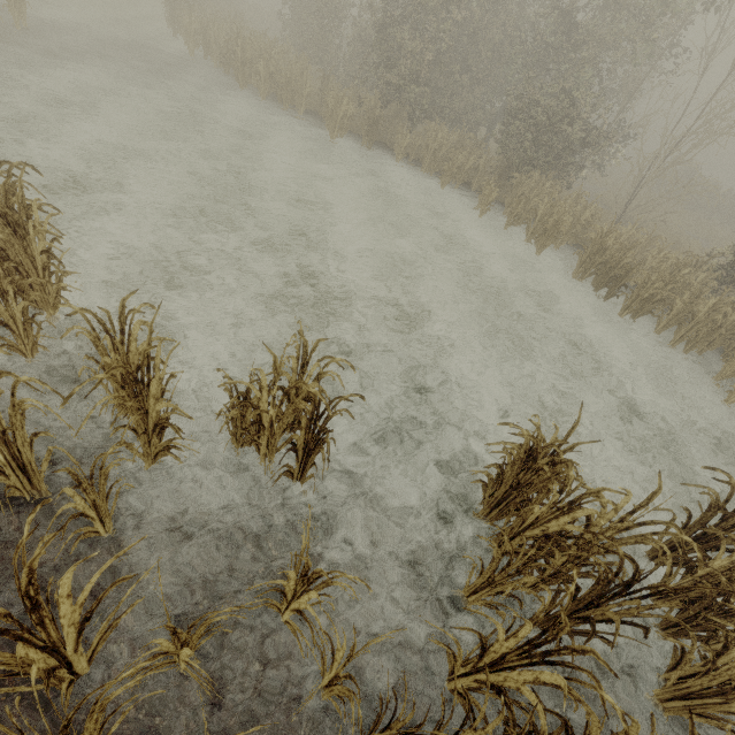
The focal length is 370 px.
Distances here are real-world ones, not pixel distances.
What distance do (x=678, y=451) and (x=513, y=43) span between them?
19.5 meters

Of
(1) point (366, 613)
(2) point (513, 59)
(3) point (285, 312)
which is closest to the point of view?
(1) point (366, 613)

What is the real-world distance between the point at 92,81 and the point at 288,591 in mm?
16847

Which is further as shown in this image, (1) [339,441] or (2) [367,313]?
(2) [367,313]

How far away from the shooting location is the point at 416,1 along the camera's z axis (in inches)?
553

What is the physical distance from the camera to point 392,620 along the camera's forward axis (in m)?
3.70

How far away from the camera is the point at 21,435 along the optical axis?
9.79 feet

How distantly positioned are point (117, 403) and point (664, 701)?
599 centimetres

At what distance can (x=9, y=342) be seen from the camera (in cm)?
420

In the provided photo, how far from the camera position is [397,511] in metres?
4.58

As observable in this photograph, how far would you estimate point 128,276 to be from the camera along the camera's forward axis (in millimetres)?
6188

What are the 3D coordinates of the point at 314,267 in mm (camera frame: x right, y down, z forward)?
(-1174, -2218, 8170)

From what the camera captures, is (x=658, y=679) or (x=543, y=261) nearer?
(x=658, y=679)

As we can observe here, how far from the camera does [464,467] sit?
538 cm

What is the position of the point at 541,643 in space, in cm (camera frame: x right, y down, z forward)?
(119, 189, 252)

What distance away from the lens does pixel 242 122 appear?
1388 centimetres

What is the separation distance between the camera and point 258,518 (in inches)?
158

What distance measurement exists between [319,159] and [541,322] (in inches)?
390

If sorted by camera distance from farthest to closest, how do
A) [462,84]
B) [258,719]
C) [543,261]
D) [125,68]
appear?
[462,84], [125,68], [543,261], [258,719]

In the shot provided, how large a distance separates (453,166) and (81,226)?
12694 millimetres

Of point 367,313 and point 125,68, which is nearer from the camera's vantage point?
point 367,313

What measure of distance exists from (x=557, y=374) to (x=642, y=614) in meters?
5.39

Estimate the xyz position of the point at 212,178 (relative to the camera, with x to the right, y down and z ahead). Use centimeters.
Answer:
(-414, -503, 984)
